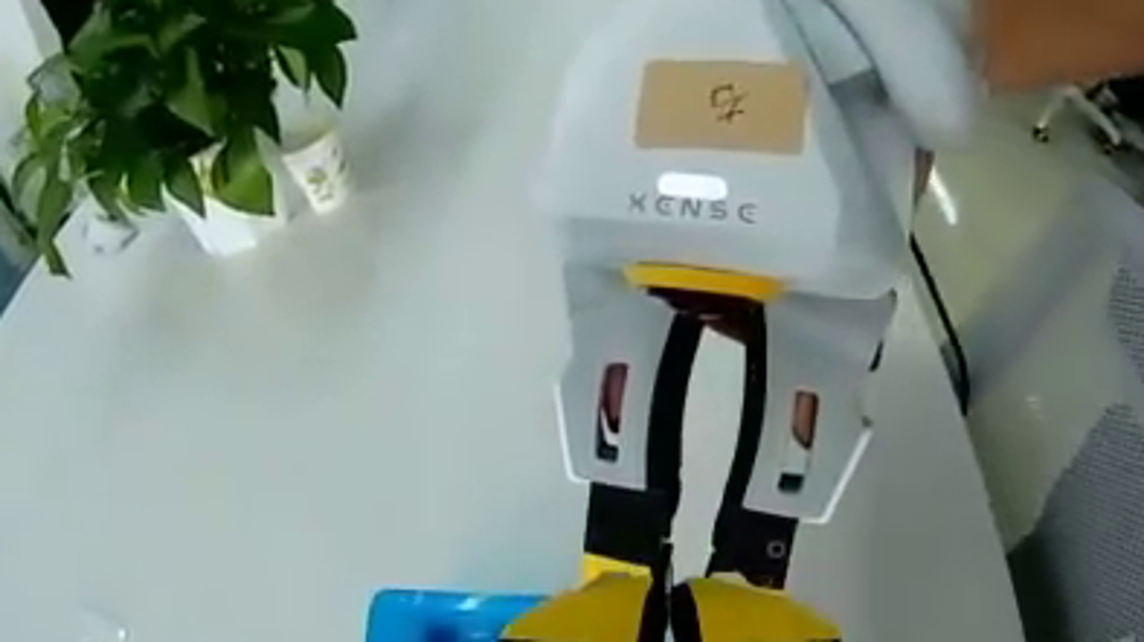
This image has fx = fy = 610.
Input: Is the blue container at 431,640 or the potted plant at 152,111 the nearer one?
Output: blue container
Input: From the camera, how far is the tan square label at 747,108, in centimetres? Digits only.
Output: 9
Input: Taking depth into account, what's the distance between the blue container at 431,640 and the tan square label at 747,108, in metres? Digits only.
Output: 0.31
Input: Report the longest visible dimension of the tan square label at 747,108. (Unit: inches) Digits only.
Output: 1
